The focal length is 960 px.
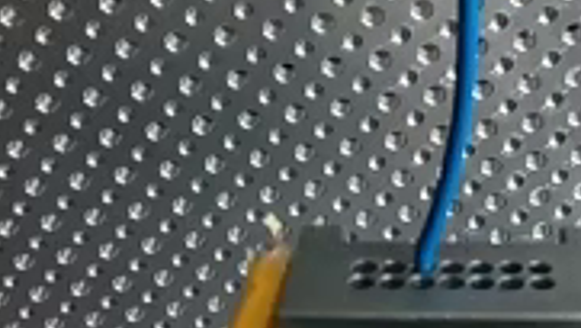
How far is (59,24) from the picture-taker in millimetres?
402

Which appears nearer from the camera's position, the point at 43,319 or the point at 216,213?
the point at 216,213

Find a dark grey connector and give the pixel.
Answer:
(454,294)

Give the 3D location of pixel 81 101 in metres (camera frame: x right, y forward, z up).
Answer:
(-0.086, 0.423, 0.026)

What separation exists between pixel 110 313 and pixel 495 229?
0.630ft

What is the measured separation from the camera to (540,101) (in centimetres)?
40.1

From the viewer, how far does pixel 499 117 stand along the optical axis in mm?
407

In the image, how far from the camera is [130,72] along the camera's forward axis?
1.353ft

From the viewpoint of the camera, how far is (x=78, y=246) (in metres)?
0.468

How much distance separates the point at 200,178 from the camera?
440mm

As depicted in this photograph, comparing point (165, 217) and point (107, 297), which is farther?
point (107, 297)

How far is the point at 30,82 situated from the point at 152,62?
5.1cm

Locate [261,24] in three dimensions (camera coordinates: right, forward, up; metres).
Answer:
(-0.011, 0.394, 0.056)

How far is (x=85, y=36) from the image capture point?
15.93 inches

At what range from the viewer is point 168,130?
0.427 metres

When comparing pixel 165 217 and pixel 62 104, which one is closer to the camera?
pixel 62 104

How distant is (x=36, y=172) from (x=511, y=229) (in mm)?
214

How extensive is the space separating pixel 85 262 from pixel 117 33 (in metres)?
0.124
